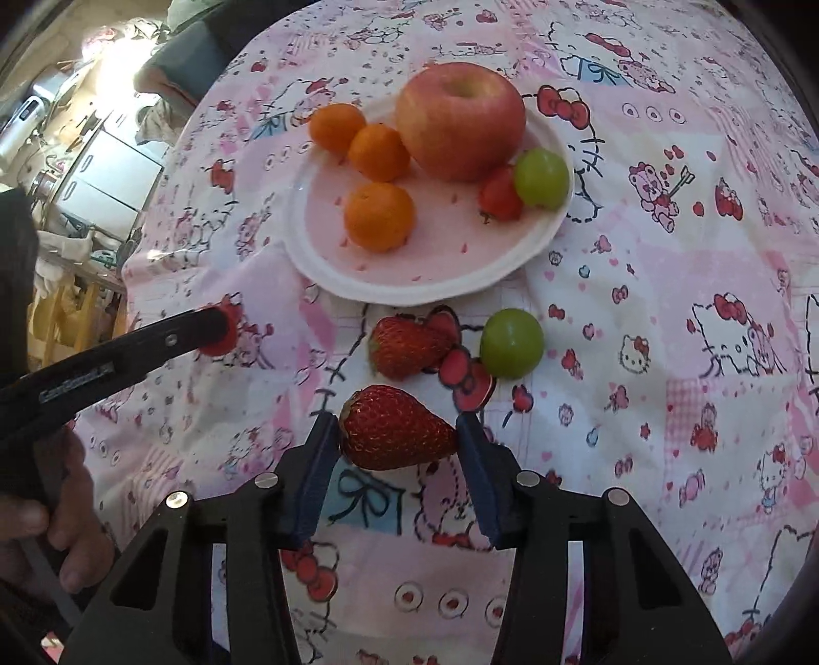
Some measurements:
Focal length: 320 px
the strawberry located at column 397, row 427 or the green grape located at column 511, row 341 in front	The strawberry.
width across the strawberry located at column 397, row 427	1.5 in.
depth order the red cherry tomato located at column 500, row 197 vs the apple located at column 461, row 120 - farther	The red cherry tomato.
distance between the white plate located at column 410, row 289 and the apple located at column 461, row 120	3.8 in.
